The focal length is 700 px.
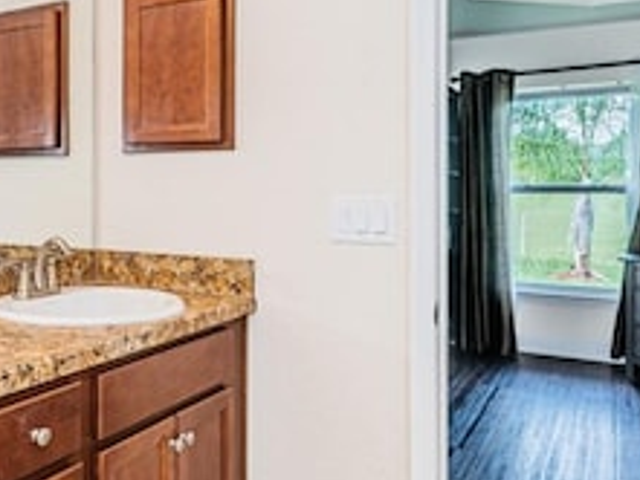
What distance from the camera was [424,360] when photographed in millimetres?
1749

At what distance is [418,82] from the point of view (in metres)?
1.71

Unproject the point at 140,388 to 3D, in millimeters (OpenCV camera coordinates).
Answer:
(-392, 313, 1433)

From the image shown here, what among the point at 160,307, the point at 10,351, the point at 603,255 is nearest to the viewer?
the point at 10,351

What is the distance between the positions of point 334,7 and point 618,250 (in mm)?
3979

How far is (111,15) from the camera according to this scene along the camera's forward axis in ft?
6.64

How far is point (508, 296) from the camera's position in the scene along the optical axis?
5.34 meters

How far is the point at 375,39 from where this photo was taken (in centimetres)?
175

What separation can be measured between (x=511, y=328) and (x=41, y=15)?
13.8 ft

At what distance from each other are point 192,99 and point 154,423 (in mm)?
896

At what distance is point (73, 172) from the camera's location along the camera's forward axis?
6.58 feet

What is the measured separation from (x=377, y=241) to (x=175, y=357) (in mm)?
575

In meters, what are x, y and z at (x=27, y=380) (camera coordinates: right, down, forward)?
(-0.51, 0.24, 1.12)

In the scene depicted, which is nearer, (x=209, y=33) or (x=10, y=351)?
(x=10, y=351)

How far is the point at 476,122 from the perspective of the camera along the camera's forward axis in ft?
17.2

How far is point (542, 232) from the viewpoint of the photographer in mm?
5382

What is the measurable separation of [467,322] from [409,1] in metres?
3.96

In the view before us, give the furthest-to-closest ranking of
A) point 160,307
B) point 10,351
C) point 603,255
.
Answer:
point 603,255
point 160,307
point 10,351

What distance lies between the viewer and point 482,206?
5.26m

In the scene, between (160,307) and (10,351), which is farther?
(160,307)

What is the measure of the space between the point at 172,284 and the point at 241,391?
0.36 meters

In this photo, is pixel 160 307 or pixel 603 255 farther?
pixel 603 255
